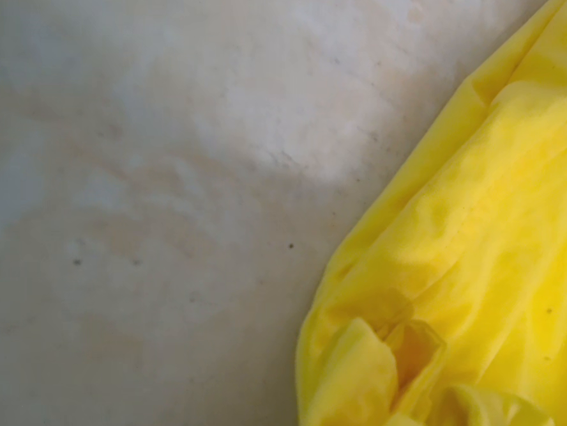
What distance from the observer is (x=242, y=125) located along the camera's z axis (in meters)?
0.098

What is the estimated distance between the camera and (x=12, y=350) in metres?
0.078

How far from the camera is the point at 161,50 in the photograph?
0.089 m

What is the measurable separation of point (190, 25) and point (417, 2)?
7.2 cm

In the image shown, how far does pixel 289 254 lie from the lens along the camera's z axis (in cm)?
10.5

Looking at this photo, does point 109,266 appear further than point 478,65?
No

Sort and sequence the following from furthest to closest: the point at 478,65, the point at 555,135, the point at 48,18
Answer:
1. the point at 478,65
2. the point at 555,135
3. the point at 48,18

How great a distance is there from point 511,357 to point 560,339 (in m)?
0.044

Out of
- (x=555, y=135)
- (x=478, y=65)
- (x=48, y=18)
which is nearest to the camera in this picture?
(x=48, y=18)

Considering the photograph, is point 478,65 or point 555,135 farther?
point 478,65

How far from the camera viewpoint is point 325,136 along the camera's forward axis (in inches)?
4.31

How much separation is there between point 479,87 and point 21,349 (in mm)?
128

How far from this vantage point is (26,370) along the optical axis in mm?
79

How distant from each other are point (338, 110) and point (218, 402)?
0.234 ft

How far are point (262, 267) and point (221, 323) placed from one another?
0.047 ft

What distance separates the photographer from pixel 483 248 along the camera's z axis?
0.113m

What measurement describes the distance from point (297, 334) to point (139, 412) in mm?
37

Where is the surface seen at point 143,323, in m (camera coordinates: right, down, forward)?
(-0.025, 0.020, 0.088)

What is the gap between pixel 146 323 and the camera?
0.088m

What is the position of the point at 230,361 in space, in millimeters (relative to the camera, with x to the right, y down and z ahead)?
(-11, 31, 98)

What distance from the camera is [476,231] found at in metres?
0.109

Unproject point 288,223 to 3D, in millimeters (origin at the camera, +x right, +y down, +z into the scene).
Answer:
(2, 3, 104)

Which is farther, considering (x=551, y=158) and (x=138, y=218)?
(x=551, y=158)
